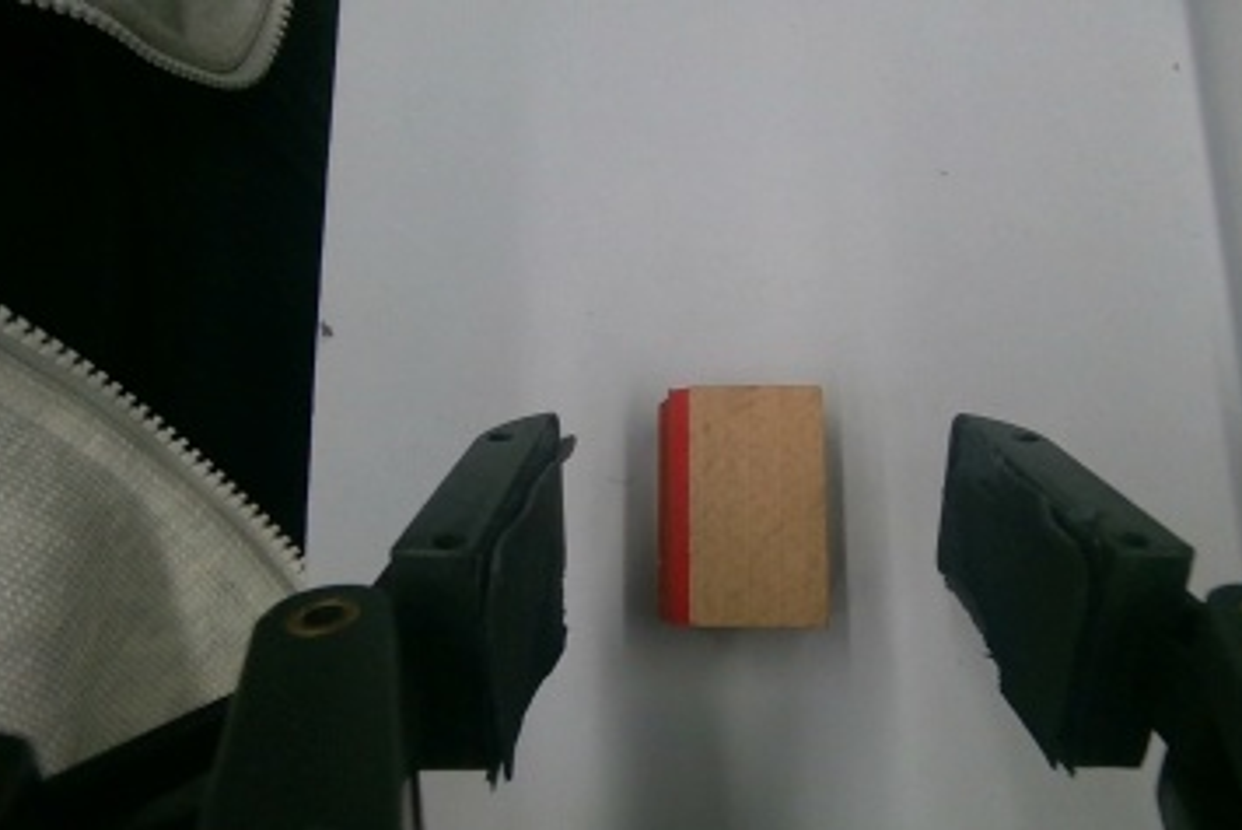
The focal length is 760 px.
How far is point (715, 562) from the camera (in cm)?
11.0
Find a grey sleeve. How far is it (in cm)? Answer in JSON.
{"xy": [75, 527], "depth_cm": 14.4}
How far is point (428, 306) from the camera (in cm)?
13.7
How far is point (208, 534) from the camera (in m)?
0.16
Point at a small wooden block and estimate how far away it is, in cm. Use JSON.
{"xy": [746, 509], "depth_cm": 11.1}
